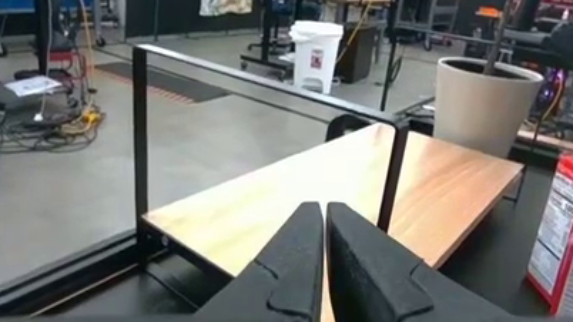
Query: Estimate the plant pot at (x=482, y=101)'s real width, not how big it looks in the image. In metres, please. Digits only.
Result: 0.113
